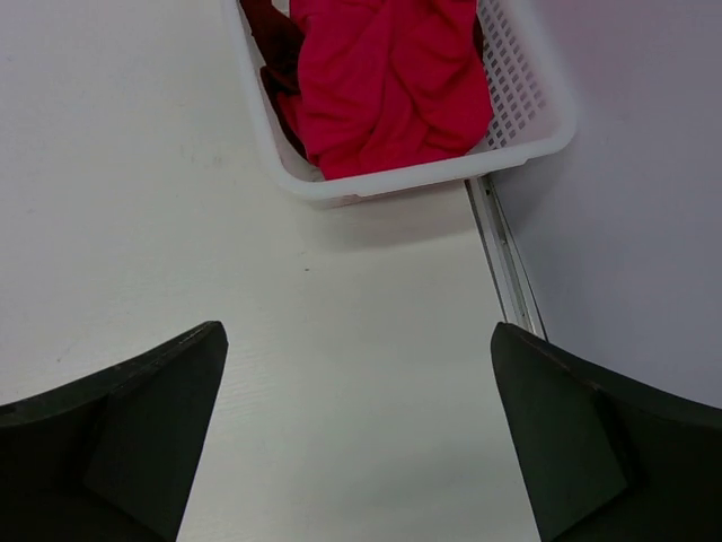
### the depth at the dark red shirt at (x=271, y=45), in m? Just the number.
0.385

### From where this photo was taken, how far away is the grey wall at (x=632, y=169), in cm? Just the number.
31.2

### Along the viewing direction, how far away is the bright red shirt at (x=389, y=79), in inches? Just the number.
15.7

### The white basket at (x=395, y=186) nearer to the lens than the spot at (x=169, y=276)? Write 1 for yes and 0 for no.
1

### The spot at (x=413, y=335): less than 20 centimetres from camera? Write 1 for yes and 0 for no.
0

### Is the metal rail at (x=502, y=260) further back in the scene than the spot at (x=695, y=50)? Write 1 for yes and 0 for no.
1

